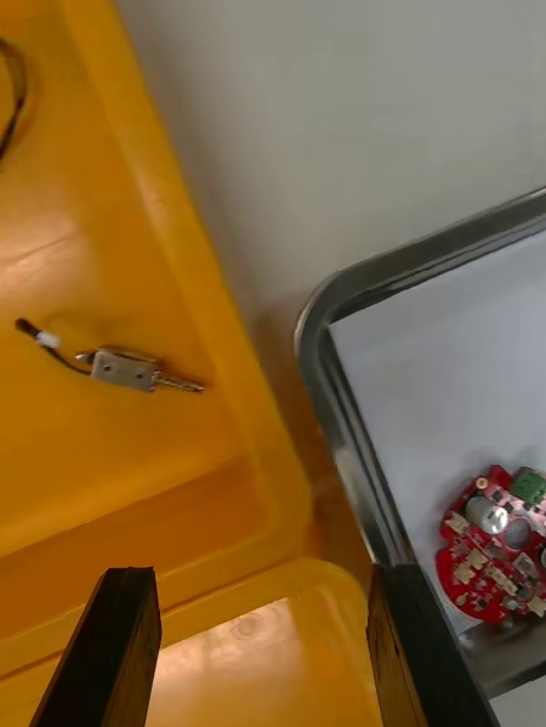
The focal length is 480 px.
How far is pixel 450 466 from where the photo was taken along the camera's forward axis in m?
0.270

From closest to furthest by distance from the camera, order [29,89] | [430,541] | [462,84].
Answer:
[29,89], [462,84], [430,541]

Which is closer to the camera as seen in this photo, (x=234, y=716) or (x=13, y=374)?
(x=13, y=374)

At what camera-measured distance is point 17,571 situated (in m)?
0.235

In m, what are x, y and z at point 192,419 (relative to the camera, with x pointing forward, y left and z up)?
(0.246, 0.041, -0.029)

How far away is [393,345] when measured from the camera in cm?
25.1

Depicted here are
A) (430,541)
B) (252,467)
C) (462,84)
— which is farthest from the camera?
(430,541)

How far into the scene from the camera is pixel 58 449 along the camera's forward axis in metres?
0.240

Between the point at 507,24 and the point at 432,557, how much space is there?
0.284 meters

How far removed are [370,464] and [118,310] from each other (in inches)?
6.13

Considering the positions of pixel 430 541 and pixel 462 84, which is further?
pixel 430 541

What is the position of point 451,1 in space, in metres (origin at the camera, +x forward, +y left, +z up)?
(0.222, -0.085, 0.172)

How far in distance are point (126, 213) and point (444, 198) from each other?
0.516ft

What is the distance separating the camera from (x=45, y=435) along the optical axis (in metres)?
0.238

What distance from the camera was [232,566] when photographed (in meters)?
0.193

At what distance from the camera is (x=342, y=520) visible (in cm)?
26.9

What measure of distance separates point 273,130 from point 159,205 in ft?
0.309

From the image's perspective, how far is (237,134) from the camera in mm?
222

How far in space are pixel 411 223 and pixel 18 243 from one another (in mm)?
191

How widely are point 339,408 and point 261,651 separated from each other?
153 mm

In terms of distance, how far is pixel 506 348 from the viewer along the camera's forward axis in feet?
0.852

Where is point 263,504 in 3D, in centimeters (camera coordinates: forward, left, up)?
(19.2, 0.4, -5.6)
